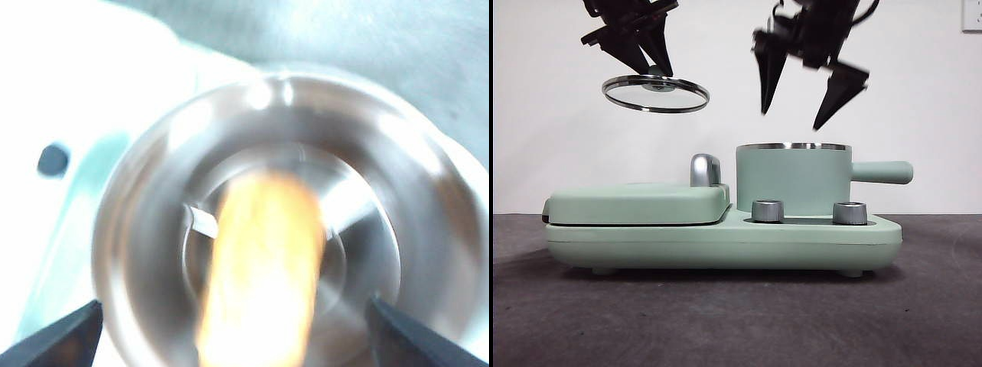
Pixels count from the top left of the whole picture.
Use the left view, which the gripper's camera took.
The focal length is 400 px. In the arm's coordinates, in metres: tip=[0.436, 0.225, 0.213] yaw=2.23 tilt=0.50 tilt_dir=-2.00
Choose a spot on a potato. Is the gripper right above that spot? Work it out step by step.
Potato: at (261, 279)
Going straight down, the gripper lands at: (261, 294)
Offset right in the picture ≈ -0.001 m
Offset up in the picture ≈ 0.006 m
Picture right, in the arm's axes = (cos(yaw), sin(yaw)) = (cos(2.23), sin(2.23)) = (-0.612, 0.790)
Picture up, in the arm's axes = (-sin(yaw), cos(yaw)) = (-0.790, -0.612)
Move = offset right · picture right + offset up · picture up = -0.001 · (-0.612, 0.790) + 0.006 · (-0.790, -0.612) = (-0.004, -0.004) m
New position = tip + move = (0.436, 0.225) + (-0.004, -0.004) = (0.432, 0.221) m
Length of the move = √((-0.004)² + (-0.004)²) = 0.006 m
Lined up (within 0.02 m)? 0.006 < 0.02, so yes
